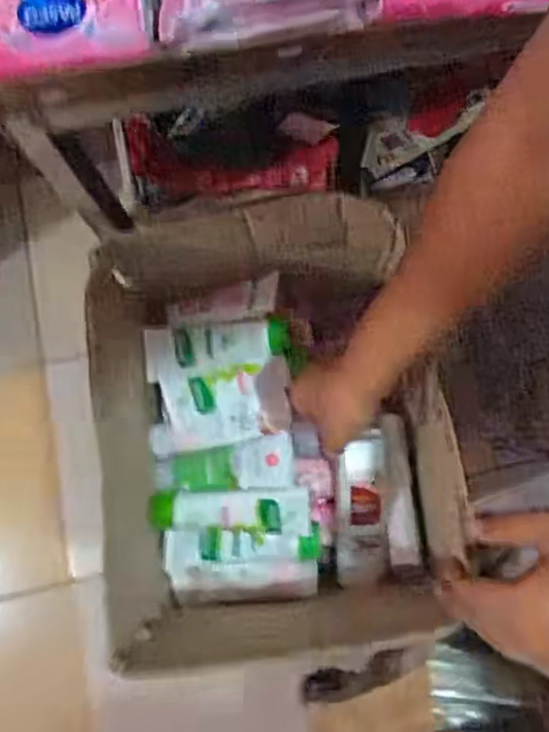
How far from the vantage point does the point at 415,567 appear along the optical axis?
30.93 inches

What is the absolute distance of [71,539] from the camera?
4.523 feet

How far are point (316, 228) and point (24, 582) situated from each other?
3.878ft

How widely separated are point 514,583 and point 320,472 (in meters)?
0.342

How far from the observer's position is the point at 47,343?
5.774 feet

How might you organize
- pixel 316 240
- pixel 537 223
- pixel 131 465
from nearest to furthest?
pixel 537 223 < pixel 316 240 < pixel 131 465

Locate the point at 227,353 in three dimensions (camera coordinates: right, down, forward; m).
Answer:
(-0.049, -0.018, 0.784)

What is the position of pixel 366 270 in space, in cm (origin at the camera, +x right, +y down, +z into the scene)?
(10.0, -10.6, 75.8)

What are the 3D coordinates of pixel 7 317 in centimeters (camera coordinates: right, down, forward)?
(-61.6, -12.5, 170.6)

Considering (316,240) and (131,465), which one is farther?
(131,465)

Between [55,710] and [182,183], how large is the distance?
1.061m

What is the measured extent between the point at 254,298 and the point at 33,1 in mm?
357

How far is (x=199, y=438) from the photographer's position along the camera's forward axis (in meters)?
0.789

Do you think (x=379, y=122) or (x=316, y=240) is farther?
(x=379, y=122)

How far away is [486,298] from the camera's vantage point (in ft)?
1.526

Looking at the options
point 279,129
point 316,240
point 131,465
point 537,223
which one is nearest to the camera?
point 537,223

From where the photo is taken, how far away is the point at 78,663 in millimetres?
1549

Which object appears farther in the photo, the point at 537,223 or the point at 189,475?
the point at 189,475

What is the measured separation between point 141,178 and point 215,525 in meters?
0.529

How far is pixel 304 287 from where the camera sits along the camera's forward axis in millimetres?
768

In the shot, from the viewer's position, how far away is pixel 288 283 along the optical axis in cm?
76.6

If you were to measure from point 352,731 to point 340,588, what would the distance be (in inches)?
8.49

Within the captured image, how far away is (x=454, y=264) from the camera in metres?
0.447
